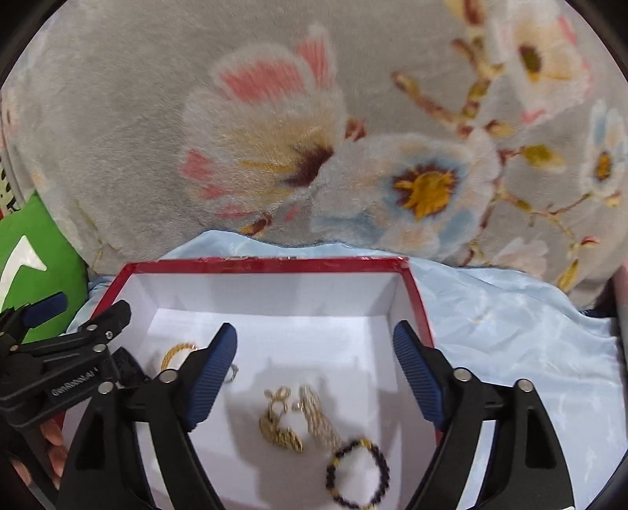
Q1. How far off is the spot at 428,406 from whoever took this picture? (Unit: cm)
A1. About 6.6 centimeters

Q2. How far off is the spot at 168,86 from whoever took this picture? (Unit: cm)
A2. About 14.5 centimeters

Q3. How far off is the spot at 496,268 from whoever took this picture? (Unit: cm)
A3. About 29.7 centimeters

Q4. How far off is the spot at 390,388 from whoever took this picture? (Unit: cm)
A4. About 20.7 centimeters

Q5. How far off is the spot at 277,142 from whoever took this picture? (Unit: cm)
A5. About 19.8 centimeters

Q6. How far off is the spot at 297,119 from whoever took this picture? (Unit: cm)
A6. About 18.1 centimeters

